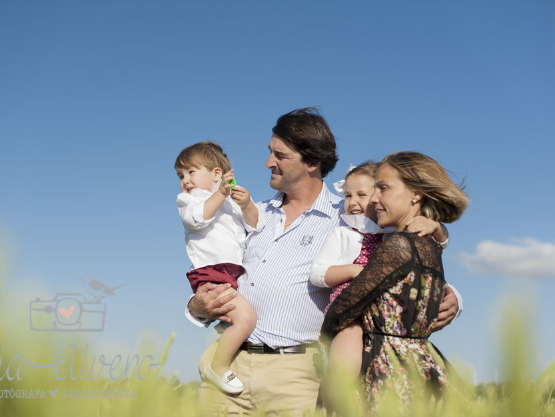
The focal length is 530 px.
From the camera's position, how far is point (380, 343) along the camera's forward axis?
3324 millimetres

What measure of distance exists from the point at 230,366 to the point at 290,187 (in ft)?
6.00

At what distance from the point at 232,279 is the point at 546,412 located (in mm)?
3147

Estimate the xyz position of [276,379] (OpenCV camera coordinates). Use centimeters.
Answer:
(-1, 144, 443)

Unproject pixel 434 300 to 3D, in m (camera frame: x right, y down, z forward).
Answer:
(1.02, 0.60, 3.42)

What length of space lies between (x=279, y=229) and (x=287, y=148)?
2.92 ft

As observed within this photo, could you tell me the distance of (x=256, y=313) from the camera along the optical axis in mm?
4642

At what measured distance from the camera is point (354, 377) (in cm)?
105

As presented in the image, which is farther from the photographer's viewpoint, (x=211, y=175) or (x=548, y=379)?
(x=211, y=175)

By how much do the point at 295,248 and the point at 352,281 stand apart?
58.7 inches

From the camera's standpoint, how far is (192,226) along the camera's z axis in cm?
479

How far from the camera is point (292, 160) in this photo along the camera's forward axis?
5335 millimetres

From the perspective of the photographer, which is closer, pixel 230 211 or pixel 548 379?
pixel 548 379

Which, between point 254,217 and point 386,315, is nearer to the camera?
point 386,315

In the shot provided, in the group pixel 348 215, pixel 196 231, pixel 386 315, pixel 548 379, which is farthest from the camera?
pixel 196 231

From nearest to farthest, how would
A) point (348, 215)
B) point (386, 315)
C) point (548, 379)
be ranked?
point (548, 379) < point (386, 315) < point (348, 215)

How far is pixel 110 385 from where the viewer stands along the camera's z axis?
1.03 metres

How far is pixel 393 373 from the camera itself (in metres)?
3.16

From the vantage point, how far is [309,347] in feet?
15.1

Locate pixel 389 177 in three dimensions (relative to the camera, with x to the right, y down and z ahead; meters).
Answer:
(0.76, -0.21, 3.60)

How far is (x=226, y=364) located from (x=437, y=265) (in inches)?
83.1

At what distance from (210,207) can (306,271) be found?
1024 mm

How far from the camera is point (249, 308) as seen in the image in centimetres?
458
